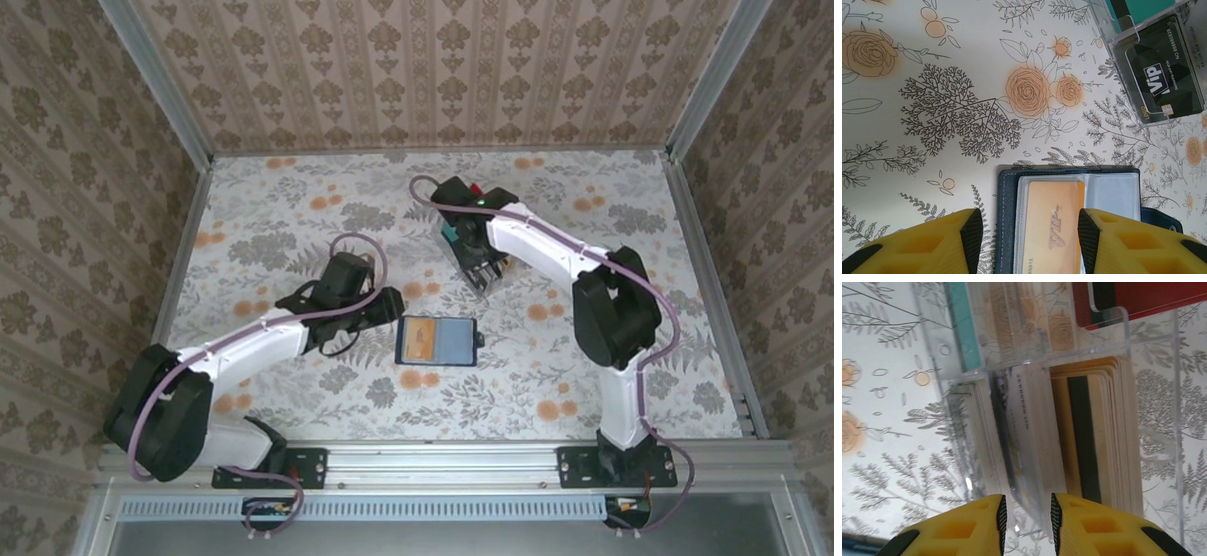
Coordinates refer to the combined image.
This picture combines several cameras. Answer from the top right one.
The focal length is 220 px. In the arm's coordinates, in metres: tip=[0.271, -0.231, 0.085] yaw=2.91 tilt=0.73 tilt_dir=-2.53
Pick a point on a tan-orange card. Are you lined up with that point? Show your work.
Tan-orange card: at (1054, 220)
Where the gripper would land if lowered straight down: (978, 193)
Offset right in the image ≈ 0.057 m
Offset up in the image ≈ -0.025 m
Image right, in the arm's axes = (cos(yaw), sin(yaw)) = (cos(2.91), sin(2.91)) = (-0.973, 0.230)
Image up, in the arm's axes = (-sin(yaw), cos(yaw)) = (-0.230, -0.973)
Move = offset right · image right + offset up · image up = 0.057 · (-0.973, 0.230) + (-0.025) · (-0.230, -0.973) = (-0.050, 0.037) m
New position = tip + move = (0.271, -0.231) + (-0.050, 0.037) = (0.221, -0.194) m
Distance to move = √((-0.050)² + 0.037²) = 0.062 m
Lined up (within 0.02 m)? 0.062 ≥ 0.02, so no
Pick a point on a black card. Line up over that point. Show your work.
Black card: at (1164, 72)
Where the gripper would land if lowered straight down: (978, 193)
Offset right in the image ≈ 0.172 m
Offset up in the image ≈ 0.103 m
Image right, in the arm's axes = (cos(yaw), sin(yaw)) = (cos(2.91), sin(2.91)) = (-0.973, 0.230)
Image up, in the arm's axes = (-sin(yaw), cos(yaw)) = (-0.230, -0.973)
Move = offset right · image right + offset up · image up = 0.172 · (-0.973, 0.230) + 0.103 · (-0.230, -0.973) = (-0.191, -0.061) m
New position = tip + move = (0.271, -0.231) + (-0.191, -0.061) = (0.080, -0.292) m
Distance to move = √((-0.191)² + (-0.061)²) = 0.201 m
Lined up to begin with (within 0.02 m)? 0.201 ≥ 0.02, so no
